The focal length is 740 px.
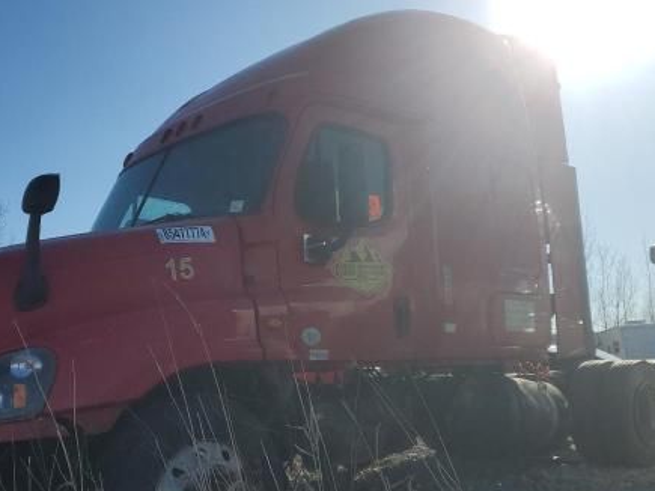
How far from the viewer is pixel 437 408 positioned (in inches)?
238

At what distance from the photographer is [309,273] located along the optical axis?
15.0ft

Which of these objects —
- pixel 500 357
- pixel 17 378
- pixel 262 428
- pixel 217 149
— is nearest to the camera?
pixel 17 378

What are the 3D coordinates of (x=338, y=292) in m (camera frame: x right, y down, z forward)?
(0.07, 0.30, 4.74)

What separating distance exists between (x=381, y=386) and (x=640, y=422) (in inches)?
136

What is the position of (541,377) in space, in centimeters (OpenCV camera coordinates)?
(211, 130, 739)

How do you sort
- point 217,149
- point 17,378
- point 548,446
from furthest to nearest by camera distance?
point 548,446 → point 217,149 → point 17,378

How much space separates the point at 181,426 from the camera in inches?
146

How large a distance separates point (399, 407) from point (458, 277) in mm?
1106

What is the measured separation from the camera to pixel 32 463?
3.68m

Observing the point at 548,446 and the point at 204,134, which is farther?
the point at 548,446

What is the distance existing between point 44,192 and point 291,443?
6.60 ft

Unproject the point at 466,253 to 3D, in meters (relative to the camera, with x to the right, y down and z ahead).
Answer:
(1.08, 0.07, 5.90)

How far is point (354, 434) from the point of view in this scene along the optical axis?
4862 millimetres

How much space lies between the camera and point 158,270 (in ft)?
13.2

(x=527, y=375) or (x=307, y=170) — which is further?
(x=527, y=375)

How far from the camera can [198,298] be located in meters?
4.07

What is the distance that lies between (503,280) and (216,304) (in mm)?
3060

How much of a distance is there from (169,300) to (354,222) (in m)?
1.35

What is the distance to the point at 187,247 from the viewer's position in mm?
4143

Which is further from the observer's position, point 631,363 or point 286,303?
point 631,363

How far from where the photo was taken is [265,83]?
501cm

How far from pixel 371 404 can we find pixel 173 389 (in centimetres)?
176
